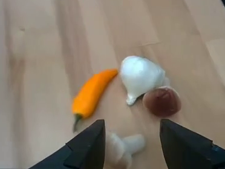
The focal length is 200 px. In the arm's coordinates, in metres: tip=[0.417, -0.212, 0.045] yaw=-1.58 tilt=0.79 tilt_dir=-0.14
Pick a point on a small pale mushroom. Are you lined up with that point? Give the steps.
Small pale mushroom: pixel (124, 149)
Going straight down, the gripper lands at: (125, 140)
Gap right in the image ~ -0.002 m
Gap up in the image ~ -0.006 m
Image right, in the arm's axes = (cos(yaw), sin(yaw)) = (cos(-1.58), sin(-1.58)) = (-0.009, -1.000)
Image up, in the arm's axes = (-sin(yaw), cos(yaw)) = (1.000, -0.009)
Move = gap right * image right + gap up * image up = -0.002 * (-0.009, -1.000) + (-0.006) * (1.000, -0.009) = (-0.006, 0.002) m
Goal = tip + move = (0.417, -0.212) + (-0.006, 0.002) = (0.411, -0.210) m
Distance to move = sqrt((-0.006)**2 + 0.002**2) = 0.006 m
Lined up (within 0.02 m)? 0.006 < 0.02, so yes
